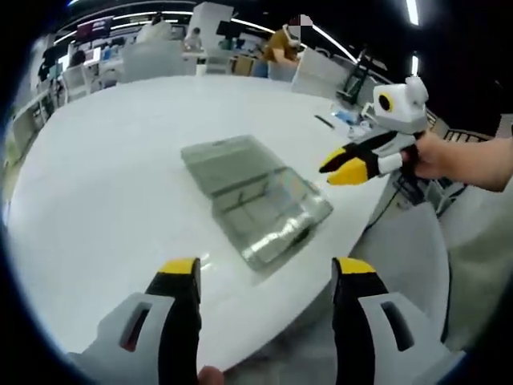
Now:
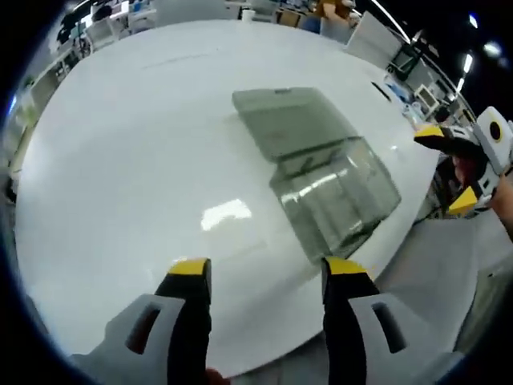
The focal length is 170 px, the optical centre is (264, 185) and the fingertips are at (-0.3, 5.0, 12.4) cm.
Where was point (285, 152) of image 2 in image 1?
[216, 189]
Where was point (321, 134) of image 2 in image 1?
[249, 171]
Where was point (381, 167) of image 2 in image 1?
[309, 187]
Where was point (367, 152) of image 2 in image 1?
[296, 178]
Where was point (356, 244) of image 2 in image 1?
[291, 253]
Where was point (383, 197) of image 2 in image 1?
[314, 211]
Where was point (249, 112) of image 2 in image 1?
[194, 163]
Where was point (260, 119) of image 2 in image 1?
[202, 167]
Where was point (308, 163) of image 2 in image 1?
[241, 196]
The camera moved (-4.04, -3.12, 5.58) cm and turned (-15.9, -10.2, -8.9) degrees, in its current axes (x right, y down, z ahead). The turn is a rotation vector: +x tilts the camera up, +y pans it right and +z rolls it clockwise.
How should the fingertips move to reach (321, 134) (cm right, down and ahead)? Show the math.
In image 1: (249, 171)
Lens distortion: too large to triangulate
Depth ≈ 23.0 cm
Right of the camera ≈ 8.3 cm
Down from the camera ≈ -7.5 cm
Offset = (right, down, depth) − fingertips = (8.3, -7.5, 23.0) − (-0.3, 5.0, 12.4) = (8.6, -12.5, 10.6) cm
Would the fingertips close on that exact spot? no
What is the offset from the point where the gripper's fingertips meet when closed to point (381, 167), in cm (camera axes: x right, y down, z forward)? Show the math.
In image 1: (309, 187)
Lens distortion: too large to triangulate
Depth ≈ 20.9 cm
Right of the camera ≈ 17.6 cm
Down from the camera ≈ -2.8 cm
Offset = (right, down, depth) − fingertips = (17.6, -2.8, 20.9) − (-0.3, 5.0, 12.4) = (17.9, -7.8, 8.5) cm
Would the fingertips close on that exact spot? no
